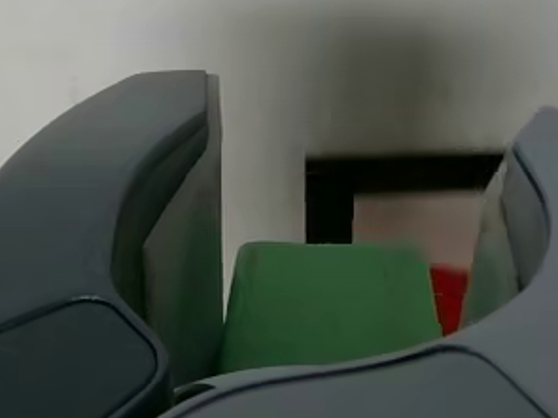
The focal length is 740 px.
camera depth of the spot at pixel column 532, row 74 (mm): 249
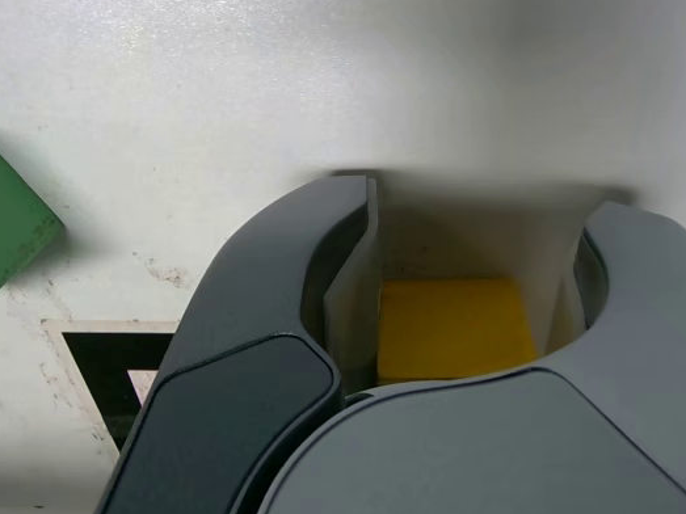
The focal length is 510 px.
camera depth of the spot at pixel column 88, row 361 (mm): 185
